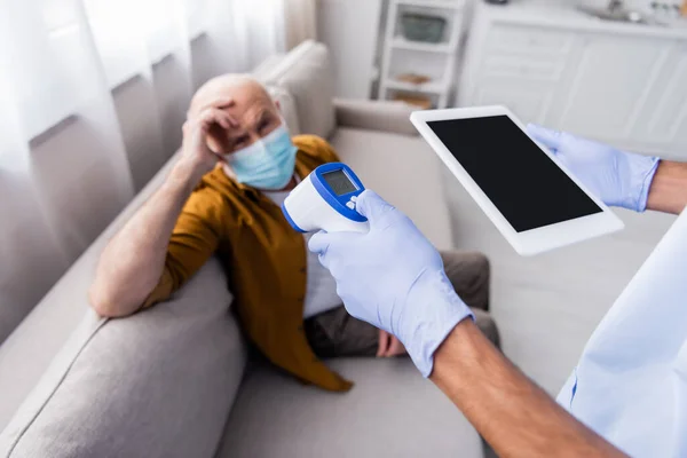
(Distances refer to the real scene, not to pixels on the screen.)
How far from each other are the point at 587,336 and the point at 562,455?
149 cm

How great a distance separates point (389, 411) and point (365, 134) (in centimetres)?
141

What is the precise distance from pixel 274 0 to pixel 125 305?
70.0 inches

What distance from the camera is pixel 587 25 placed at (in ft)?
8.52

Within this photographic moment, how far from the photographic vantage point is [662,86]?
2.79 metres

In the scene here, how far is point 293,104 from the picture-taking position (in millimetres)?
1627

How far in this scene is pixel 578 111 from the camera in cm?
293

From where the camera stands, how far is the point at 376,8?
9.51 ft

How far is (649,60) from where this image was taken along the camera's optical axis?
271 cm

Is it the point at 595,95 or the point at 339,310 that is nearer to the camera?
the point at 339,310

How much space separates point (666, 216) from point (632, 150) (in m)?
0.79

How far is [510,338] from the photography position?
163cm

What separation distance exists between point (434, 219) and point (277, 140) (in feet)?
2.54

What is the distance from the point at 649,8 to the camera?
9.78 feet

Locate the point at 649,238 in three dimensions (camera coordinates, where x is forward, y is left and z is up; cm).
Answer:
(226, -160, -5)

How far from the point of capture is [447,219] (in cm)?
163

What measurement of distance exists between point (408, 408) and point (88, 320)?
704mm

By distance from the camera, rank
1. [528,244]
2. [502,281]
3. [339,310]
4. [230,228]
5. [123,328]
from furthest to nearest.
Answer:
[502,281] > [339,310] > [230,228] > [123,328] > [528,244]

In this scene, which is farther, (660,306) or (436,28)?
(436,28)

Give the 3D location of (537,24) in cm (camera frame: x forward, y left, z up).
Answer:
(262, -117, 123)

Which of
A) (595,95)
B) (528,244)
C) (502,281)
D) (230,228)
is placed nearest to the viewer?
(528,244)

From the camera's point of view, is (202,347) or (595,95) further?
(595,95)

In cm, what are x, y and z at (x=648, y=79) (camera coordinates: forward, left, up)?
(277, -195, 96)
